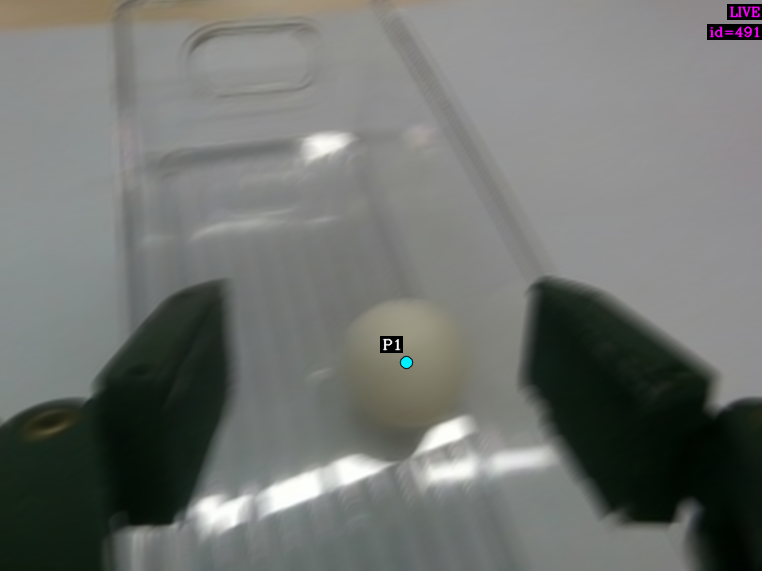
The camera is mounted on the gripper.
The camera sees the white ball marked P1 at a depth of 15.7 centimetres.
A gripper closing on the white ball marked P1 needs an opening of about 3.9 centimetres.
